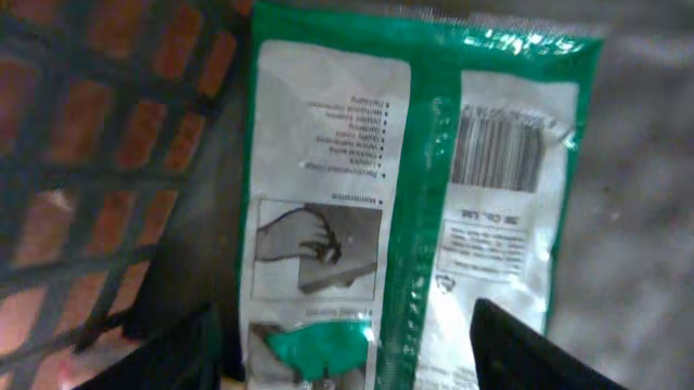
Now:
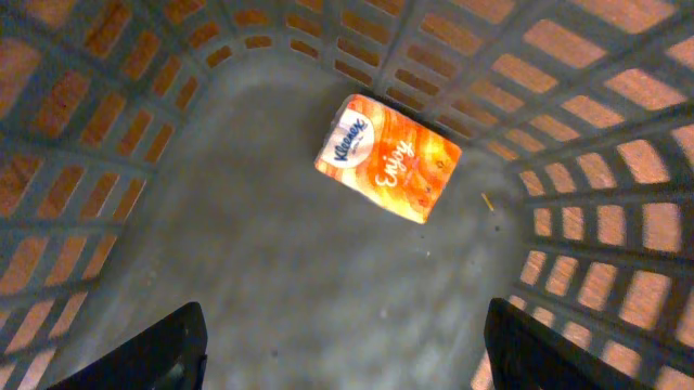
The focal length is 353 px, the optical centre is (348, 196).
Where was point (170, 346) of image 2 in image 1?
on the gripper
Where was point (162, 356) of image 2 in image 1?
on the gripper
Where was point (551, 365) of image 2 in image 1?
on the gripper
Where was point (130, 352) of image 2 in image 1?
on the gripper
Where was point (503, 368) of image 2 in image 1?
on the gripper
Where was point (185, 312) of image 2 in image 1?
on the gripper
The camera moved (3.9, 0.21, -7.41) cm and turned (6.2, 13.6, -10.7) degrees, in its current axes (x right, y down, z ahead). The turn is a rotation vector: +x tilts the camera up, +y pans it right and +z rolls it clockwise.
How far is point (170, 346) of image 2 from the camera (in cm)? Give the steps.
Same point in image 1: it moves with the camera, so can't triangulate
Estimated depth ≈ 7.7 cm
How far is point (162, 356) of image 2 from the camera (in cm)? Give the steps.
Same point in image 1: it moves with the camera, so can't triangulate
Estimated depth ≈ 7.4 cm
